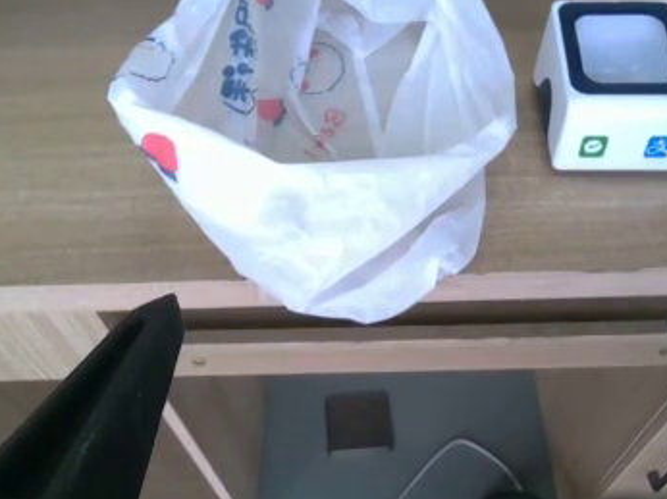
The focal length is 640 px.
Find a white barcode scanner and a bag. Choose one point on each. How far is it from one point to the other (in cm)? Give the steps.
White barcode scanner: at (617, 76), depth ≈ 42.7 cm
Bag: at (313, 97), depth ≈ 50.2 cm
Offset in the image plane ≈ 21.3 cm
Depth offset = 50.2 − 42.7 = 7.5 cm
Total distance = √(offset in the image plane² + depth offset²) = √(21.3² + 7.5²) = 22.6 cm
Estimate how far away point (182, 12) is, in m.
0.419
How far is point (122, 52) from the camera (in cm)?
54.6
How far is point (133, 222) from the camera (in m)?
0.437
